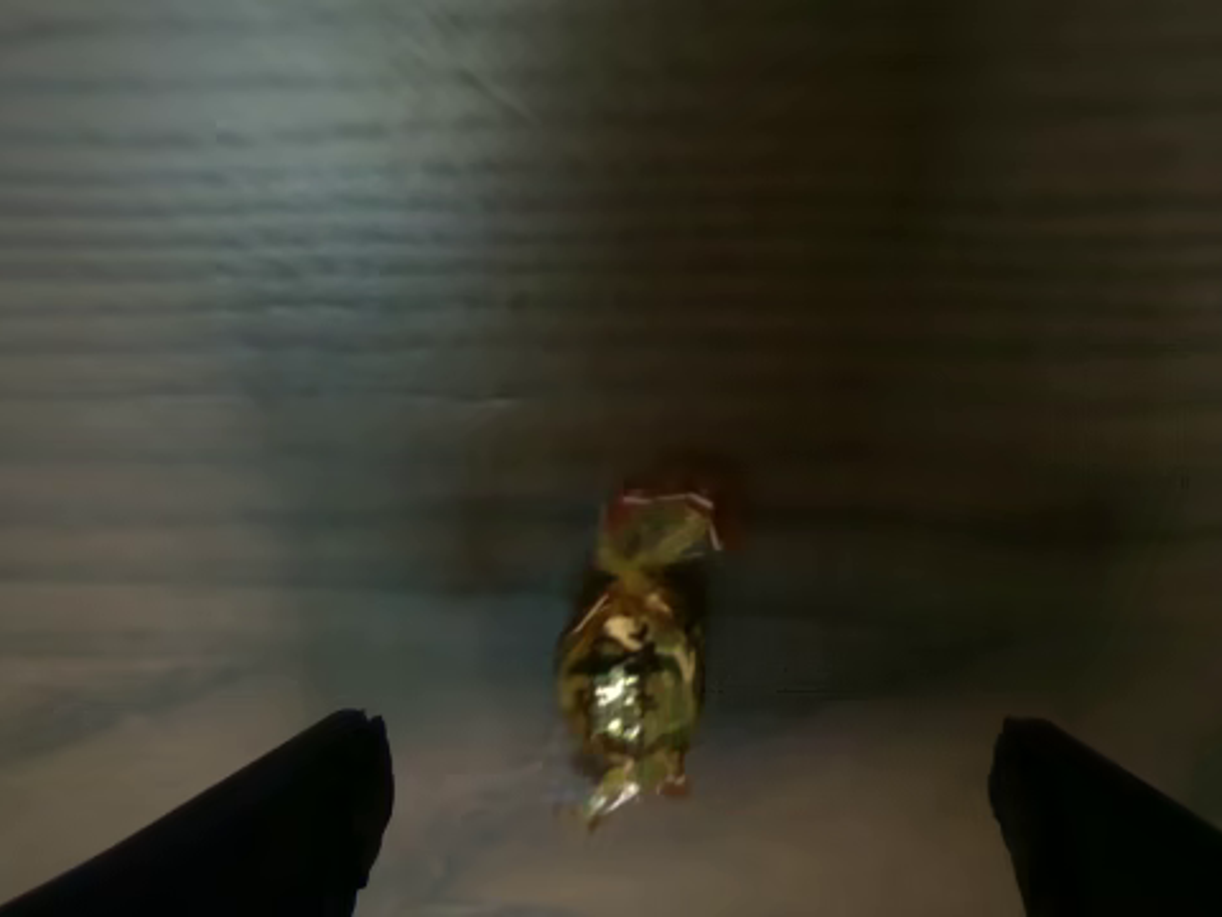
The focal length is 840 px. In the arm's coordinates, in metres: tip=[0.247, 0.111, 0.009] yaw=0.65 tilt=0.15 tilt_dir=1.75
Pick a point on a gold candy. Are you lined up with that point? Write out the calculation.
Gold candy: pixel (632, 655)
Where the gripper would land: (697, 655)
Gap right in the picture: about -0.009 m
Gap up in the picture: about -0.001 m
Picture right, in the arm's axes = (cos(yaw), sin(yaw)) = (cos(0.65), sin(0.65)) = (0.796, 0.605)
Picture up, in the arm's axes = (-sin(yaw), cos(yaw)) = (-0.605, 0.796)
Move = gap right * picture right + gap up * picture up = -0.009 * (0.796, 0.605) + (-0.001) * (-0.605, 0.796) = (-0.007, -0.006) m
Goal = tip + move = (0.247, 0.111) + (-0.007, -0.006) = (0.240, 0.105) m
Length of the move = sqrt((-0.007)^2 + (-0.006)^2) = 0.009 m
Lined up (within 0.02 m)? 0.009 < 0.02, so yes
